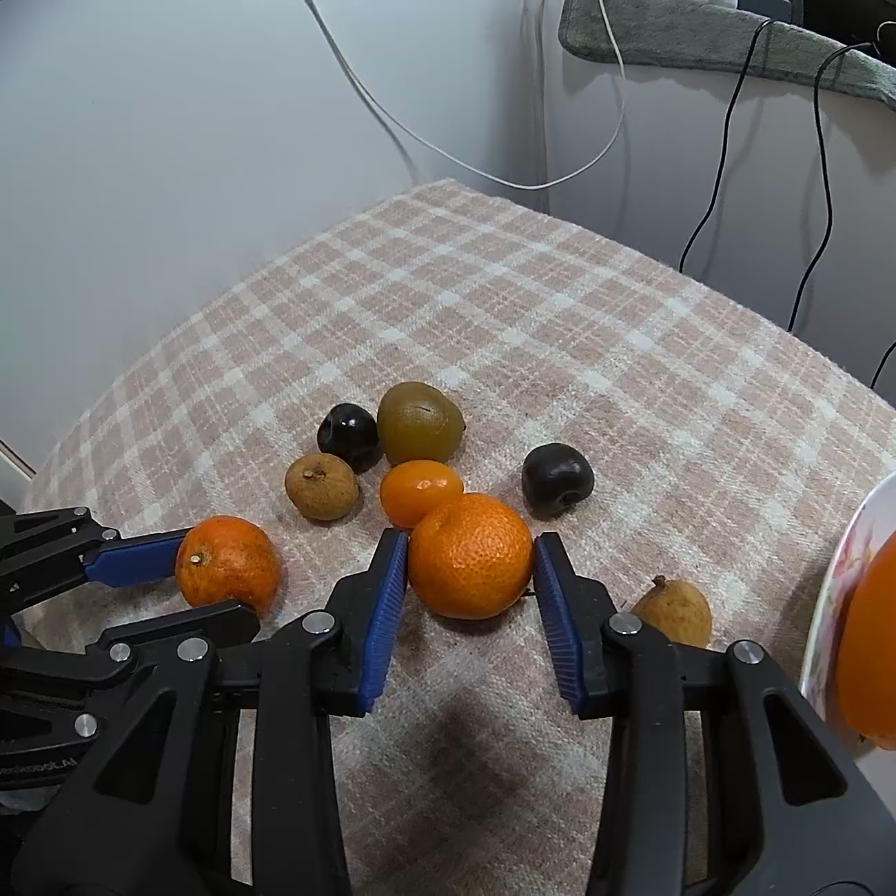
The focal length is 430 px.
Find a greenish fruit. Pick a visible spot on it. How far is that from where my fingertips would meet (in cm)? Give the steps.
Where the fingertips would meet: at (469, 551), depth ≈ 12.9 cm
Greenish fruit: at (420, 422), depth ≈ 15.1 cm
Ahead = object depth − fingertip depth = 15.1 − 12.9 = 2.2 cm
Right of the fingertips ≈ -1.7 cm
Down from the fingertips ≈ -4.1 cm
Distance = √(ahead² + right² + down²) = √(2.2² + (-1.7)² + (-4.1)²) = 5.0 cm
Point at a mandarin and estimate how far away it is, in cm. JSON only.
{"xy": [471, 555], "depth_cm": 10.7}
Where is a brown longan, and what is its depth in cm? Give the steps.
Position in the image: (320, 486)
Edge pixels: (302, 456), (343, 517)
Size in pixels = √((343 − 302)² + (517 − 456)²) = 73 px
True size ≈ 2.7 cm
Depth = focal length × true size ÷ size in pixels = 430 × 2.7 ÷ 73 = 15.9 cm
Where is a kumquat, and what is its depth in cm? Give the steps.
Position in the image: (420, 491)
Edge pixels: (384, 511), (449, 466)
Size in pixels = √((449 − 384)² + (511 − 466)²) = 79 px
True size ≈ 2.8 cm
Depth = focal length × true size ÷ size in pixels = 430 × 2.8 ÷ 79 = 15.2 cm
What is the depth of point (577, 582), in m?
0.094
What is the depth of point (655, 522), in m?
0.140
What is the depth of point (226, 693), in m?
0.060
